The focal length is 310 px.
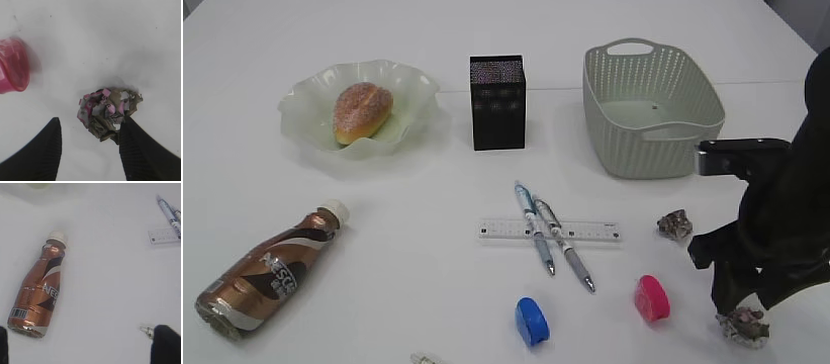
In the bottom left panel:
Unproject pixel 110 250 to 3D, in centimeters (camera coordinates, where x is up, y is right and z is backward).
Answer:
(4.0, 3.5, -54.4)

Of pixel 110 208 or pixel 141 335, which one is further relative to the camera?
pixel 110 208

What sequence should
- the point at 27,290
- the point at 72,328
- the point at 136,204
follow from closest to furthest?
1. the point at 27,290
2. the point at 72,328
3. the point at 136,204

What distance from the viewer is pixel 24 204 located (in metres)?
0.54

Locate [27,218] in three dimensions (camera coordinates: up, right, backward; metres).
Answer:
(0.095, -0.109, -0.534)

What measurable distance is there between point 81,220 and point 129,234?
0.296 ft

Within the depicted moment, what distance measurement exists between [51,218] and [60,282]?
119 millimetres

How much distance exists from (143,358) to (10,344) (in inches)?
8.02

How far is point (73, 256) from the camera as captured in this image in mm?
526

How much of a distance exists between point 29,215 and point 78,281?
14.4 centimetres

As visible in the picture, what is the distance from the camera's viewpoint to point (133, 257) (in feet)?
1.80

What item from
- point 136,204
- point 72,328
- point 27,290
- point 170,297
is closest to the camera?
point 27,290

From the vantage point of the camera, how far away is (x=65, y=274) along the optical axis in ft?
1.68

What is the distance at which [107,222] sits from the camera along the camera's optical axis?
563mm

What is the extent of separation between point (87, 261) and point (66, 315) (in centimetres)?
10.0

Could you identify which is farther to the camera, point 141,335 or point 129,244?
point 129,244

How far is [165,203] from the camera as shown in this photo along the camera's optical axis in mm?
590

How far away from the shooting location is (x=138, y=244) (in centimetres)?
55.9

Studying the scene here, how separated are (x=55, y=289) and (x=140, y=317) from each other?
15.4cm

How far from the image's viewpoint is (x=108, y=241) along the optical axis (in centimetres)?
55.0

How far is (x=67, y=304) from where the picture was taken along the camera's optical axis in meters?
0.50

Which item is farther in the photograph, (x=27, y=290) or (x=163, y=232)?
(x=163, y=232)

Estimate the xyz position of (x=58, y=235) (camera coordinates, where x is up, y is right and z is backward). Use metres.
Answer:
(0.060, -0.051, -0.487)
